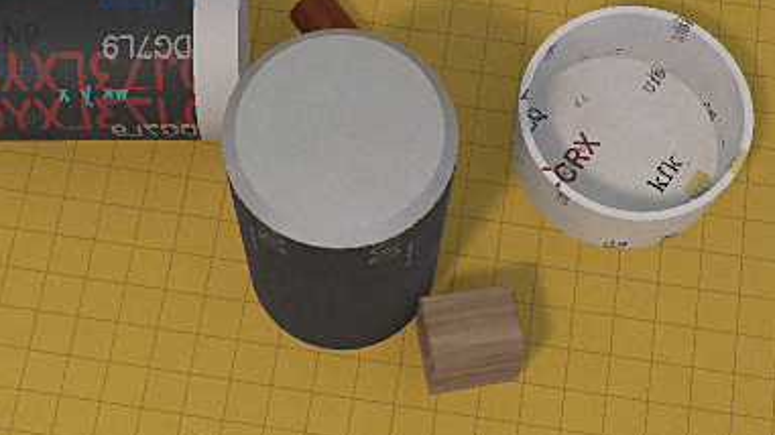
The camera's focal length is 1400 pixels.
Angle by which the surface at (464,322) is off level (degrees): 0
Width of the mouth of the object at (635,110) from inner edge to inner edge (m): 0.075
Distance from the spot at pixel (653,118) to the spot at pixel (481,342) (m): 0.122
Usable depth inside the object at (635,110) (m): 0.032
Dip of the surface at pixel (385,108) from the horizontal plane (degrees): 0
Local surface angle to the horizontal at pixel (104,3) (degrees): 14
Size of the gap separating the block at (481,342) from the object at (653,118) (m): 0.037
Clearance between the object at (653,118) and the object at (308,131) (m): 0.037
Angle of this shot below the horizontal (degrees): 70
